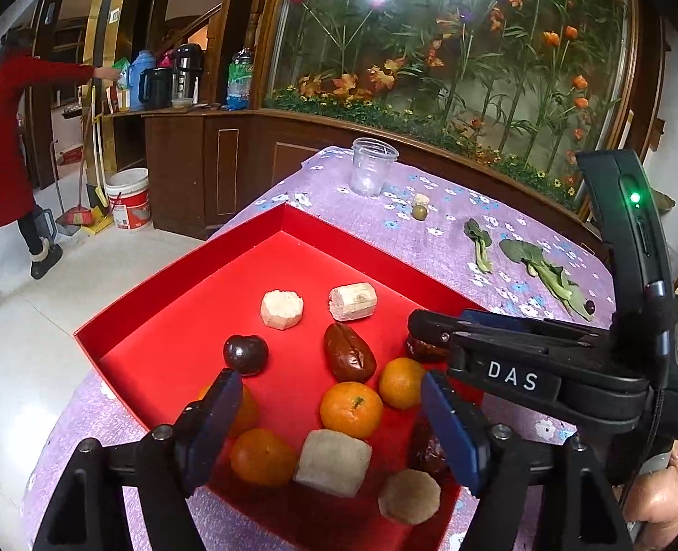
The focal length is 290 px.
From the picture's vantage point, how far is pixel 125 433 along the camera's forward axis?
0.393 feet

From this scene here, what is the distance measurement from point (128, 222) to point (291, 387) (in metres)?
1.828

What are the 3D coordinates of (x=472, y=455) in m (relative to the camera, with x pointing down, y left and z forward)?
(0.047, -0.036, 0.060)

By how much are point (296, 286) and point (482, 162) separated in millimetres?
1321

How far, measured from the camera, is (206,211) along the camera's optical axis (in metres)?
1.439

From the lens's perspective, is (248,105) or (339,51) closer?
(339,51)

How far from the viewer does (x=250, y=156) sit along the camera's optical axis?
53.91 inches

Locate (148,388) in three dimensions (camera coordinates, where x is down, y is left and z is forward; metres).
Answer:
(0.069, 0.120, 0.144)

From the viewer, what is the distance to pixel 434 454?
137 millimetres

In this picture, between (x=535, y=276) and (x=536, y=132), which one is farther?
(x=536, y=132)

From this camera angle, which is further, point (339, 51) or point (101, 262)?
point (101, 262)

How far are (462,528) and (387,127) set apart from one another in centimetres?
140.0

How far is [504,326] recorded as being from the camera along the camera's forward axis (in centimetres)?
16.8

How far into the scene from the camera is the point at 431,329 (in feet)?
0.521

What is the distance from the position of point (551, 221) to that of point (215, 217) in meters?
1.825

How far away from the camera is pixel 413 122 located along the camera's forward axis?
1207 millimetres

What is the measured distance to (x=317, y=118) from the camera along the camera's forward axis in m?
1.190

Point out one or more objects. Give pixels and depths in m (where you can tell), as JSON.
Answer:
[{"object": "clear plastic cup", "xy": [374, 166]}, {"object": "dark cherry", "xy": [245, 353], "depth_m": 0.165}, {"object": "red tray", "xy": [183, 279], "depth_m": 0.203}]
